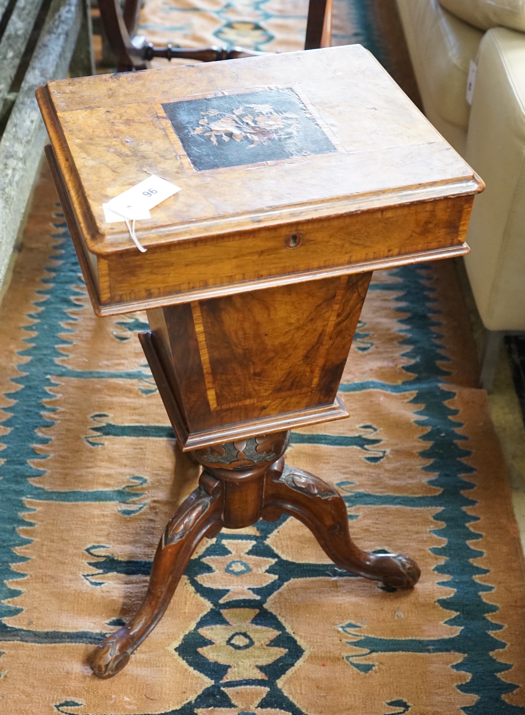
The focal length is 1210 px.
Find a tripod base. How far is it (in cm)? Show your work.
Location: (244, 510)
Edge pixels: (89, 661), (335, 493)
Apparent span = sqrt((335 - 89)**2 + (661 - 493)**2) = 298 px
Real span ~ 38.5 cm
Depth = focal length * real span / apparent span = 1210 * 38.5 / 298 = 156.3 cm
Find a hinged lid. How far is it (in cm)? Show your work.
Location: (245, 145)
Edge pixels: (55, 149), (445, 141)
Apparent span = sqrt((445 - 55)**2 + (149 - 141)**2) = 390 px
Real span ~ 40.2 cm
Depth = focal length * real span / apparent span = 1210 * 40.2 / 390 = 124.7 cm
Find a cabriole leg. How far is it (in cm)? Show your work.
Location: (164, 573)
Edge pixels: (104, 676), (218, 482)
Apparent span = sqrt((218 - 104)**2 + (676 - 482)**2) = 225 px
Real span ~ 29.0 cm
Depth = focal length * real span / apparent span = 1210 * 29.0 / 225 = 156.0 cm
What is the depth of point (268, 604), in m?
1.674
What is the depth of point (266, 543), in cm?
175.4
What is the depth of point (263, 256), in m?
1.175
